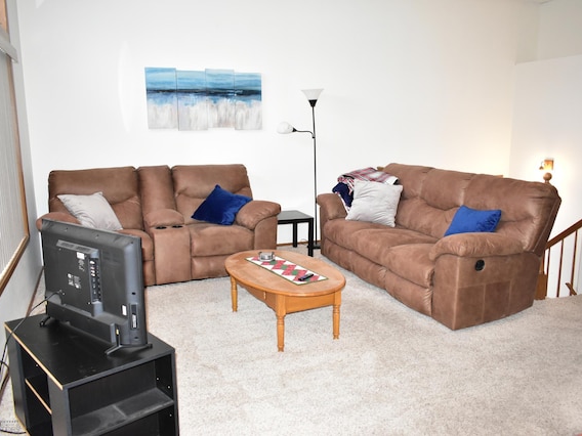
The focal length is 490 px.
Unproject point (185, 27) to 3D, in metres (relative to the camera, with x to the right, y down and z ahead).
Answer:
(-1.08, -1.96, 4.97)

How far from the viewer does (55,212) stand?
4.08m

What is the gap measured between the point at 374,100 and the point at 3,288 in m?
4.53

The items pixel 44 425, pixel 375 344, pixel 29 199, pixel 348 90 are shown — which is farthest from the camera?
pixel 348 90

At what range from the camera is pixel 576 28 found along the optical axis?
6.11 meters

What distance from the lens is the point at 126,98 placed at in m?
4.91

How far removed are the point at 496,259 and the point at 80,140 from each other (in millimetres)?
3941

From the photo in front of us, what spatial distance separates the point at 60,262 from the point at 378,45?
4.90 m

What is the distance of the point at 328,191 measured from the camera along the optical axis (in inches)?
233

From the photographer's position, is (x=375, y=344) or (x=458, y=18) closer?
(x=375, y=344)

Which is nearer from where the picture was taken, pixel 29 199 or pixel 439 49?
pixel 29 199

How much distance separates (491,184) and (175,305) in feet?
8.82

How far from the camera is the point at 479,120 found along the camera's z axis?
6520 mm

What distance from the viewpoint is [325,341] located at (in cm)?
318

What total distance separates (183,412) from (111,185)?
9.23 feet

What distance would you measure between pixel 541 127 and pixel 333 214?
128 inches

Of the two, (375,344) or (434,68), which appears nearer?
(375,344)

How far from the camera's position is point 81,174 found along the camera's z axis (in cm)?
454

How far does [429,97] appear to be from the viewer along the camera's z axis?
20.4 feet

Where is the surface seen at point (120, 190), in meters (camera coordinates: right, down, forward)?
(-1.63, -0.26, 4.63)

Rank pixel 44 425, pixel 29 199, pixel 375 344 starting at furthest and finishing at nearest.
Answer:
pixel 29 199
pixel 375 344
pixel 44 425

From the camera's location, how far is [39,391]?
201cm

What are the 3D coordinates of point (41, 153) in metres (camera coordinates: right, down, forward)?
(-2.43, -0.63, 4.72)
